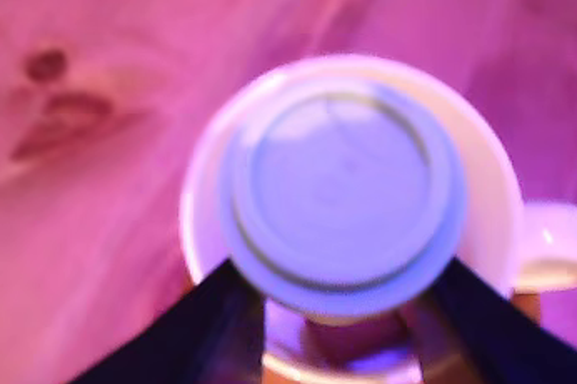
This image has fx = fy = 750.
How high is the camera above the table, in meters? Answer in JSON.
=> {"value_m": 0.255}
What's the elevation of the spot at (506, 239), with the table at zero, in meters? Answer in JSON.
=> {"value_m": 0.077}
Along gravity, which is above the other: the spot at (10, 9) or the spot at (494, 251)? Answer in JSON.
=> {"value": "spot at (494, 251)"}
